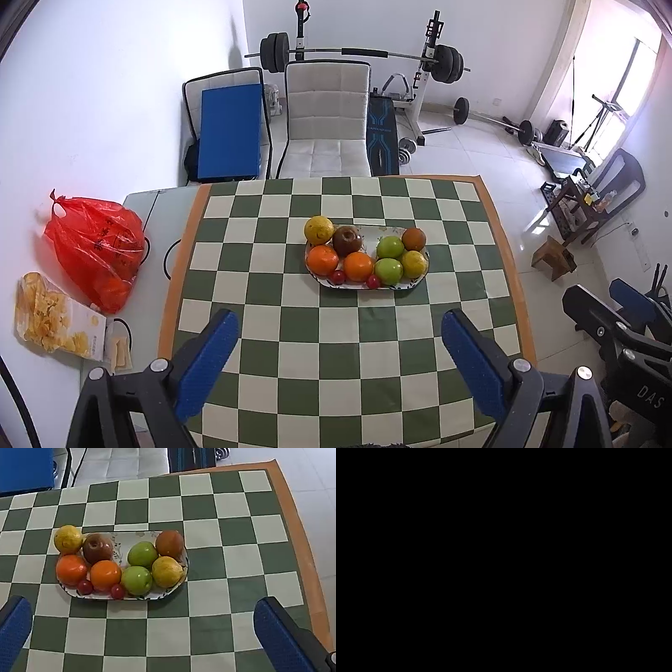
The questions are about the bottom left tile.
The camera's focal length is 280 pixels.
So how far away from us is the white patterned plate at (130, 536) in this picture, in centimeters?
59.9 cm

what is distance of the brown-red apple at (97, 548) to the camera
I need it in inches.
21.5 in

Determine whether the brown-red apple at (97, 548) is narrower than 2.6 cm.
no

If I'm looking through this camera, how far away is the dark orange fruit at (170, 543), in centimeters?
52.5 cm

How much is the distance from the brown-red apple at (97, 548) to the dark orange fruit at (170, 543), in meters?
0.142 m

